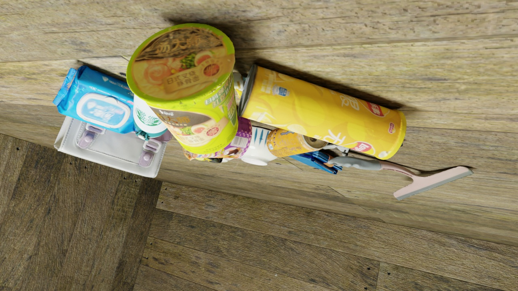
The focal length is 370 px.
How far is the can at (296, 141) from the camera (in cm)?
67.2
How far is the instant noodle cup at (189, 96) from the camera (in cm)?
42.2
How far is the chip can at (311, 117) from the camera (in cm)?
49.0
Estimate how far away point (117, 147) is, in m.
0.715
